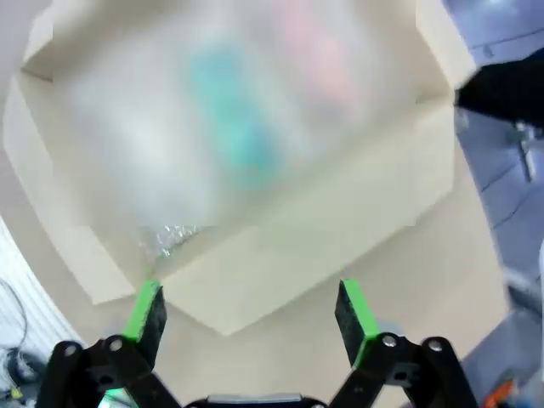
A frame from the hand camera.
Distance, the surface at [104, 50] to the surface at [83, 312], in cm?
33 cm
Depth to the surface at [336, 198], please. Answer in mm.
264 mm
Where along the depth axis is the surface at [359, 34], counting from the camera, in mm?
306 mm
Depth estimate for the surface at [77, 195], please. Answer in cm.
23 cm
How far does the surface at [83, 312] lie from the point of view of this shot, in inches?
13 in
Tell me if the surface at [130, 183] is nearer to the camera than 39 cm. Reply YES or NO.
YES
